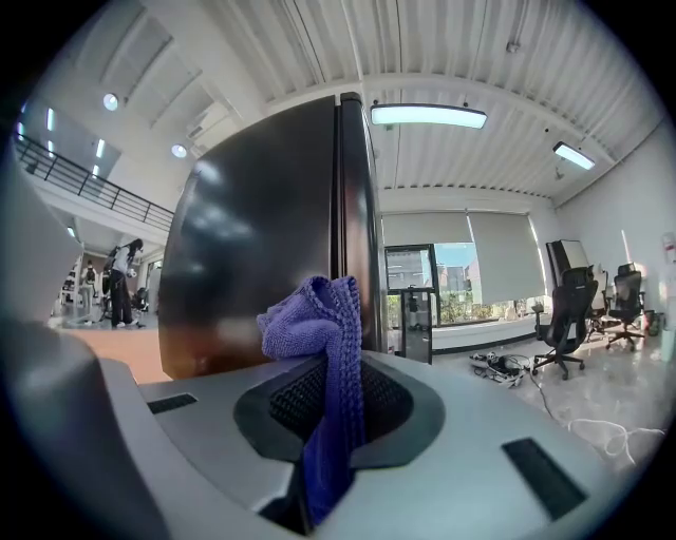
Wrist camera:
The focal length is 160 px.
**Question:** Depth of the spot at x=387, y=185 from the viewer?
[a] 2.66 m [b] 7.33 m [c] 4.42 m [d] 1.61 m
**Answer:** a

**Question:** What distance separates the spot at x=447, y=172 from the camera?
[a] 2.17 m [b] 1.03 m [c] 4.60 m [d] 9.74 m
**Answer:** a

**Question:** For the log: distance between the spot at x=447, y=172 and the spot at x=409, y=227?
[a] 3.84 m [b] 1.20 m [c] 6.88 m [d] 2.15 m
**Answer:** b

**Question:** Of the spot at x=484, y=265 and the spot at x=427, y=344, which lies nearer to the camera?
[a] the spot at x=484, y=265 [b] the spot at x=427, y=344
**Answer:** b

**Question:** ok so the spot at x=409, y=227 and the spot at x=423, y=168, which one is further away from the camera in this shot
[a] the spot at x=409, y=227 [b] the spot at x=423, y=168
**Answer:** a

